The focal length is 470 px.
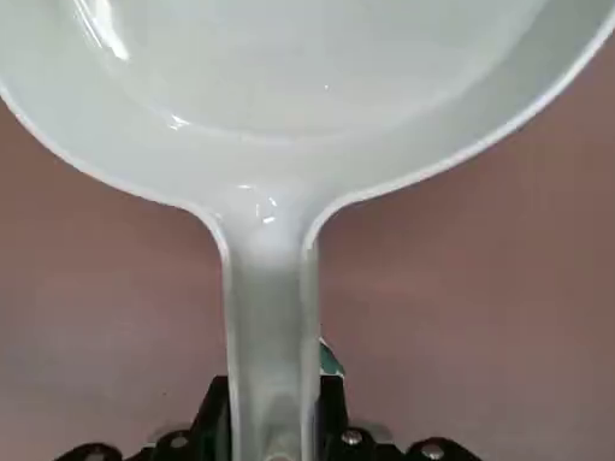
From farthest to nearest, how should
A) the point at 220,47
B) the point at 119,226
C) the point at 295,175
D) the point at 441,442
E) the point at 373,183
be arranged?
the point at 119,226
the point at 220,47
the point at 295,175
the point at 373,183
the point at 441,442

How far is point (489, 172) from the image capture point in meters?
0.345

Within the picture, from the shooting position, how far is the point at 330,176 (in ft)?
0.552

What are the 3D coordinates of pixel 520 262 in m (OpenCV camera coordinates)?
(0.165, 0.025, 0.360)

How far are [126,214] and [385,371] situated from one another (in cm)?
28.0

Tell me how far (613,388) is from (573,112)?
22.5cm

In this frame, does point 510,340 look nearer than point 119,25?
No

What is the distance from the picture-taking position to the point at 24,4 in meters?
0.166

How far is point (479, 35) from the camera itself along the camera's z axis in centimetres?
17.4

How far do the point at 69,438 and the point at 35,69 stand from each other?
1.776 feet

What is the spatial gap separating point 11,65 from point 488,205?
310mm

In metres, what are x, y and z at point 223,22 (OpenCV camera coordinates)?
(-0.035, -0.086, 0.191)

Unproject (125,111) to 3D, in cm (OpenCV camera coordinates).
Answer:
(-7.2, -4.7, 18.3)

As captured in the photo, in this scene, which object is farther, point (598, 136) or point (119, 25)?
point (598, 136)

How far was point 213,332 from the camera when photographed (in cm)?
45.5

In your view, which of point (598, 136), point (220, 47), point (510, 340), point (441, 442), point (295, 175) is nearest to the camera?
point (441, 442)

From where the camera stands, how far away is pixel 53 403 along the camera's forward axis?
54.7cm

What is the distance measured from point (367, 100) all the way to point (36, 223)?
0.411 meters

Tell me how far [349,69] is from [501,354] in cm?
29.9

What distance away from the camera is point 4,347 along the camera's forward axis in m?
0.538

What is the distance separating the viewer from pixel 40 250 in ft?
1.568

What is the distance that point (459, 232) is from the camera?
36.5cm
